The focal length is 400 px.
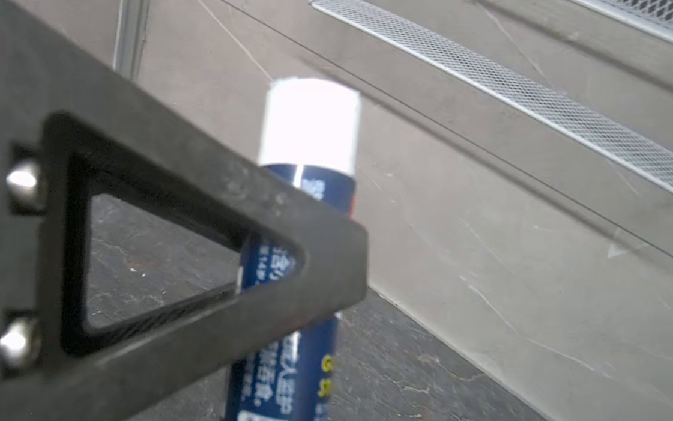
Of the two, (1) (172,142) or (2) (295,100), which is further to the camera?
(2) (295,100)

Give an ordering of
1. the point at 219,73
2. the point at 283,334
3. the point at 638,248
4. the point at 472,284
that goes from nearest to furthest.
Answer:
the point at 283,334 < the point at 638,248 < the point at 472,284 < the point at 219,73

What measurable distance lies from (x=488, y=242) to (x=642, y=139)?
173 millimetres

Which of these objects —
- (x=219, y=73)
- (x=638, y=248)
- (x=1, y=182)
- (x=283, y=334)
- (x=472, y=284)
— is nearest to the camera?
(x=1, y=182)

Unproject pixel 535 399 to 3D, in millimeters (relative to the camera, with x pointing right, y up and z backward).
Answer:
(267, -250, -627)

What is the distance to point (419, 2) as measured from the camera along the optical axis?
1.810 feet

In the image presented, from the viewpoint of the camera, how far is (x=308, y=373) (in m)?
0.084

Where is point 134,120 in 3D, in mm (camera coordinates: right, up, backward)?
(-32, 13, -60)

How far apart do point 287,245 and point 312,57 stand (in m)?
0.574

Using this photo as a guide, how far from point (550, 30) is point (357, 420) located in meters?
0.437

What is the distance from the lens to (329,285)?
0.264 ft

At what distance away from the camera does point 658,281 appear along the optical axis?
0.548m

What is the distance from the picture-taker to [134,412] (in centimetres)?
5.5

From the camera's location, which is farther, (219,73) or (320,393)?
(219,73)

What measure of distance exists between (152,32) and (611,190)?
0.692 meters

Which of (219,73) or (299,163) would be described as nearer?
(299,163)

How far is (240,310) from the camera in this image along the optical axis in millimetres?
70

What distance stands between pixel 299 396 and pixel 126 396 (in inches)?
1.51

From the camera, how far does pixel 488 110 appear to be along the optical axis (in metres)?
0.560

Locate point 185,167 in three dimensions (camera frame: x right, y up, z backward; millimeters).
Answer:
(-25, 7, -65)

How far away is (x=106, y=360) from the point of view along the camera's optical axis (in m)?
0.053

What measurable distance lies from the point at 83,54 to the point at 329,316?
0.061 m

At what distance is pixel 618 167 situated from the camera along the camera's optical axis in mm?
535
